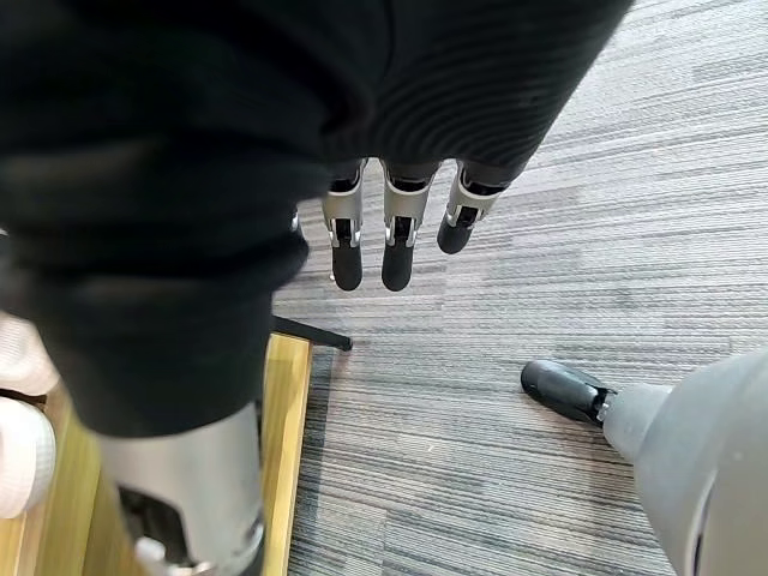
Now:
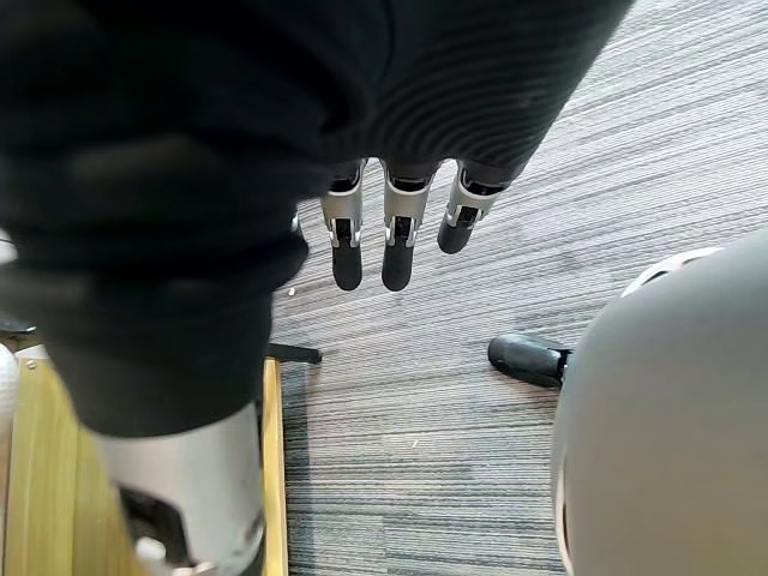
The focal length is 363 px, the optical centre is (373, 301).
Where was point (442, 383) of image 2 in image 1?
[468, 395]
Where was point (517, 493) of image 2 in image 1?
[525, 517]
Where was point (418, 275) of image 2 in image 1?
[462, 283]
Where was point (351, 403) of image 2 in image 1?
[373, 396]
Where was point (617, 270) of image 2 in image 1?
[672, 317]
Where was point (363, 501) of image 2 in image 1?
[369, 492]
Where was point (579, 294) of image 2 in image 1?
[627, 334]
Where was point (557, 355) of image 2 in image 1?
[594, 392]
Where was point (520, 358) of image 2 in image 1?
[554, 387]
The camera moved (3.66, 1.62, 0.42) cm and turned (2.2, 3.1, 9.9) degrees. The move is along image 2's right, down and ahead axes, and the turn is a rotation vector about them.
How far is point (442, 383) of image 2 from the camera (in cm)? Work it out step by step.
Match in image 1: (468, 395)
Lens distortion: small
With the camera's turn undone = (468, 395) rotated by (-2.2, -3.1, -9.9) degrees = (464, 392)
Shift in x = 464 - 442 = 22 px
Pixels from centre = 464 - 373 = 91 px
Depth = (focal length · move right - pixels from centre · move ahead) / shift = (363 · 3.66 - 91 · 0.42) / 22 = (1328.58 - 38.22) / 22 = 1290.36 / 22 = 58.7 cm
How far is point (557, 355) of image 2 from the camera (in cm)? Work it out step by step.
Match in image 1: (594, 392)
Lens distortion: small
With the camera's turn undone = (594, 392) rotated by (-2.2, -3.1, -9.9) degrees = (583, 367)
Shift in x = 583 - 557 = 26 px
Pixels from centre = 583 - 373 = 210 px
Depth = (focal length · move right - pixels from centre · move ahead) / shift = (363 · 3.66 - 210 · 0.42) / 26 = (1328.58 - 88.2) / 26 = 1240.38 / 26 = 47.7 cm
